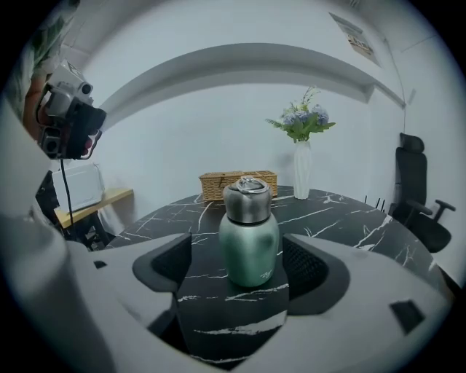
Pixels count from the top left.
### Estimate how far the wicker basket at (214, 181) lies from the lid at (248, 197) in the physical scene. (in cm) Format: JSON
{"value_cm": 33.8}

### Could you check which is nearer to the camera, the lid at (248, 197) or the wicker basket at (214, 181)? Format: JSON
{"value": "lid"}

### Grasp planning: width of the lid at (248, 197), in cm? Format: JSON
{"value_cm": 4.7}

